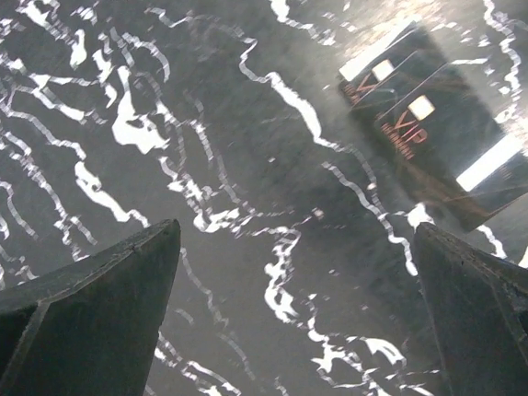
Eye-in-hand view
Would you mind estimating how wide the black VIP credit card at (464, 168) is?
A: 60 mm
B: 122 mm
A: 60 mm
